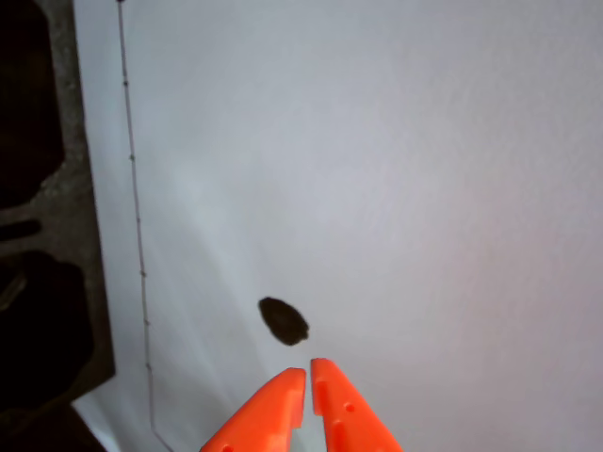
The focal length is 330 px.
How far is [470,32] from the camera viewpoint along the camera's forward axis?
0.233 feet

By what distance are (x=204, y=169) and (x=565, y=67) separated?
119mm

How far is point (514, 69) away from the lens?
6.8 centimetres

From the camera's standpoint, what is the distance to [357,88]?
89mm

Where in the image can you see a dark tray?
(47, 216)

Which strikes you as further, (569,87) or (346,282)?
(346,282)

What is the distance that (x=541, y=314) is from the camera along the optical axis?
0.260 feet

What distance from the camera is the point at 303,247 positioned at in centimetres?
11.8

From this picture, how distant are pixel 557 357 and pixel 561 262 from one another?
0.03 metres

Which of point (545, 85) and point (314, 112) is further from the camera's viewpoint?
point (314, 112)

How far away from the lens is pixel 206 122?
0.13m

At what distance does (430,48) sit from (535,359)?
81 mm

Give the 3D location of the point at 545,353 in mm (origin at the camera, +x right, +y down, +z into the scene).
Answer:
(61, 31, 81)

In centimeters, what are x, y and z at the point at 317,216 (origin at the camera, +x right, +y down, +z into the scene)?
(0.6, -0.5, 11.0)

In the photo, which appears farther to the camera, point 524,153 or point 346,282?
point 346,282

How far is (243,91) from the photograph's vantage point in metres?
0.11

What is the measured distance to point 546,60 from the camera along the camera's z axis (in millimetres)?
65

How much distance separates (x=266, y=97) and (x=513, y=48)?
0.07m
